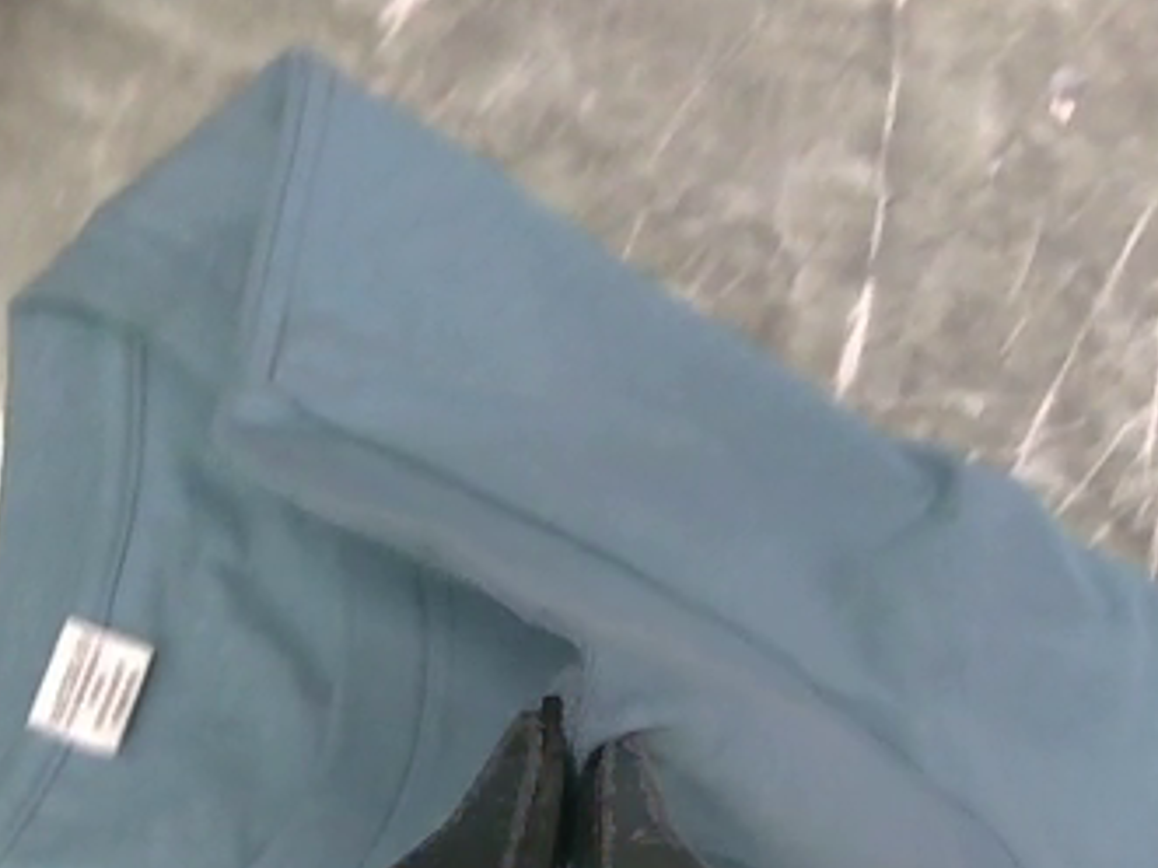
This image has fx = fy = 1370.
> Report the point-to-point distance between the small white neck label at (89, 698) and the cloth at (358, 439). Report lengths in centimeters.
Best guess: 8.3 cm.
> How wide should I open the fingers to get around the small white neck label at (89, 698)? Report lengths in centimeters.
Around 2.0 cm across.
